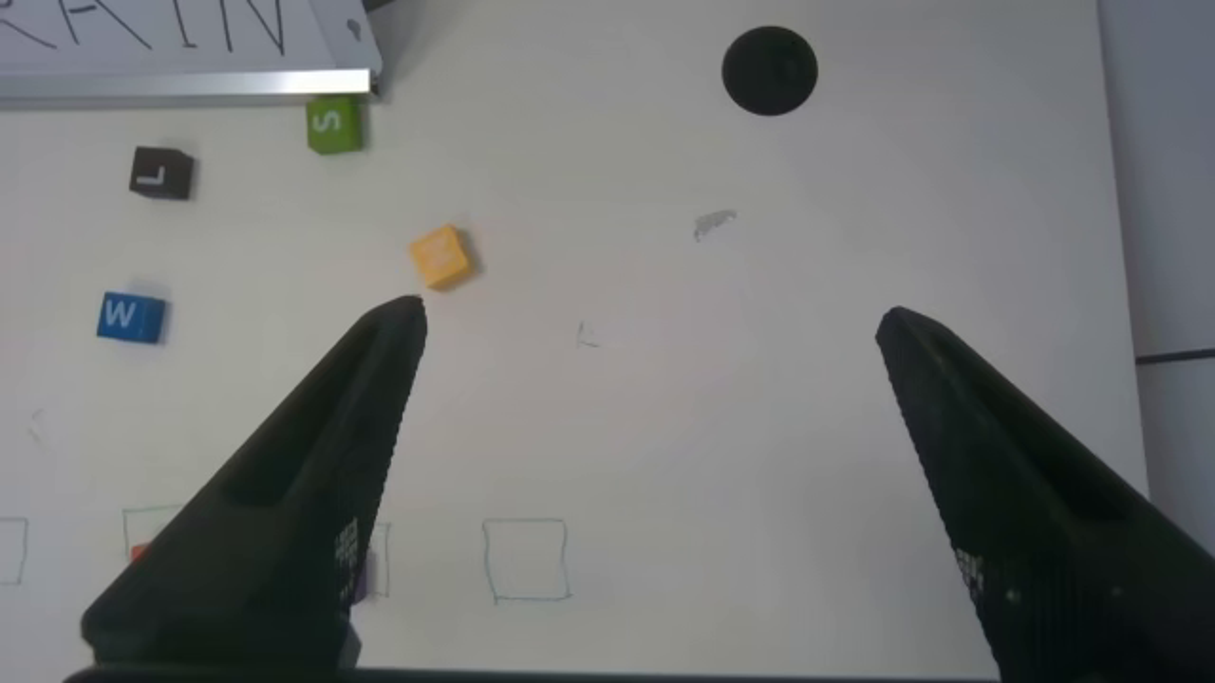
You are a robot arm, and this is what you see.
> Measured from the camera, what are the coordinates of the square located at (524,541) along x right, y down, z forward? Please use cm.
(-4.7, 11.6, 37.1)
